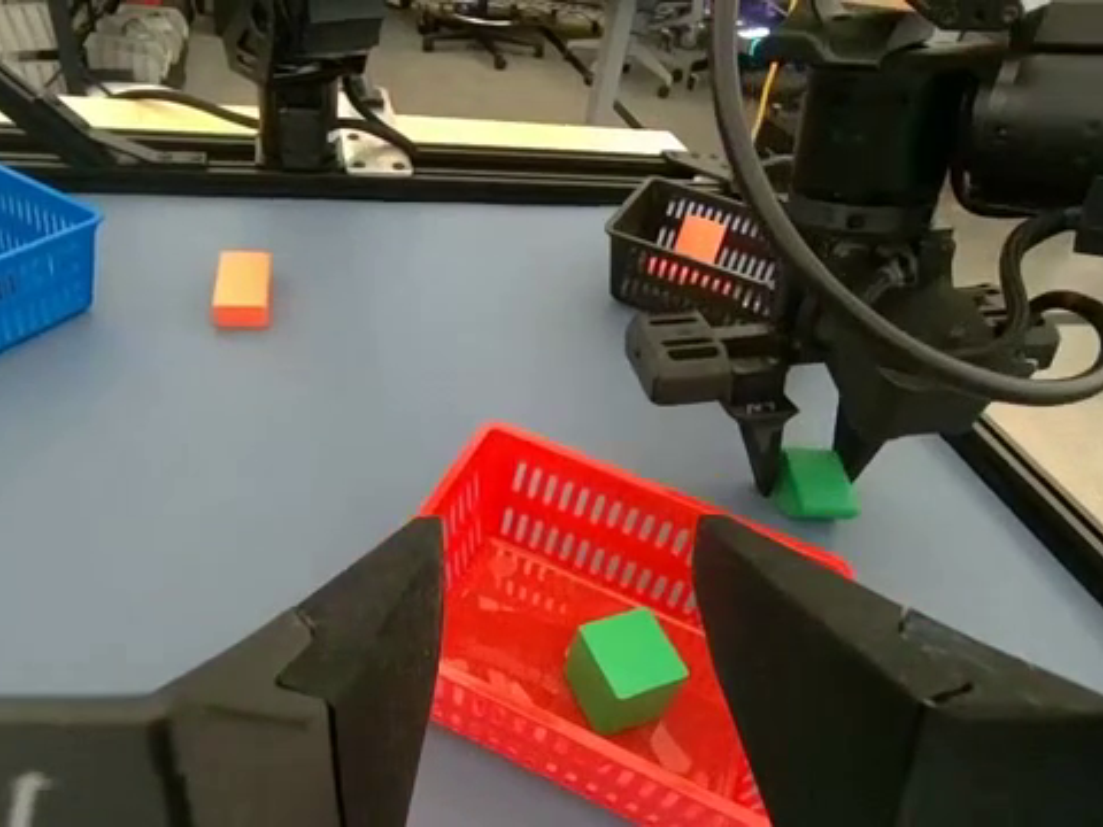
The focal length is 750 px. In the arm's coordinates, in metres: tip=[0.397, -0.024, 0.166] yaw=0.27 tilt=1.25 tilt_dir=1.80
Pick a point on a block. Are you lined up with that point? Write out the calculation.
Block: pixel (816, 488)
Where the gripper would land if it went straight down: below the image
Error right in the image: about 0.165 m
Error up in the image: about 0.188 m
Image right, in the arm's axes = (cos(yaw), sin(yaw)) = (cos(0.27), sin(0.27)) = (0.964, 0.267)
Image up, in the arm's axes = (-sin(yaw), cos(yaw)) = (-0.267, 0.964)
Move = error right * image right + error up * image up = 0.165 * (0.964, 0.267) + 0.188 * (-0.267, 0.964) = (0.109, 0.225) m
New position = tip + move = (0.397, -0.024) + (0.109, 0.225) = (0.506, 0.201) m
Length of the move = sqrt(0.109^2 + 0.225^2) = 0.250 m
Lined up (within 0.02 m)? 0.250 >= 0.02, so no
